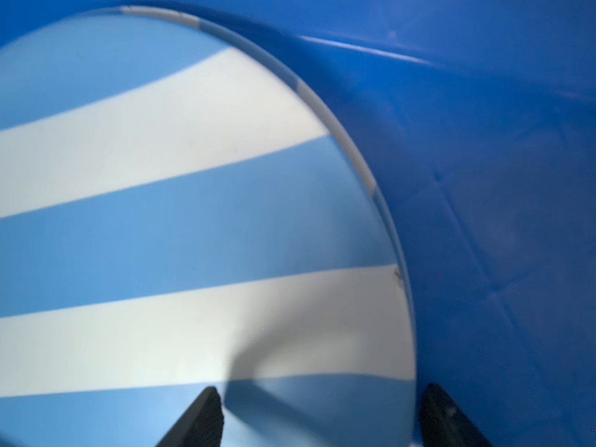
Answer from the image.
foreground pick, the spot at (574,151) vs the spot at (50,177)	spot at (574,151)
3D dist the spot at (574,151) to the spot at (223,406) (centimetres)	12
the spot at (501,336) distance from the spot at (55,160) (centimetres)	15
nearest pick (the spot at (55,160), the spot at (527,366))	spot at (527,366)
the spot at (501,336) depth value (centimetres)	9
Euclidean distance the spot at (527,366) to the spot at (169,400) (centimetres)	11
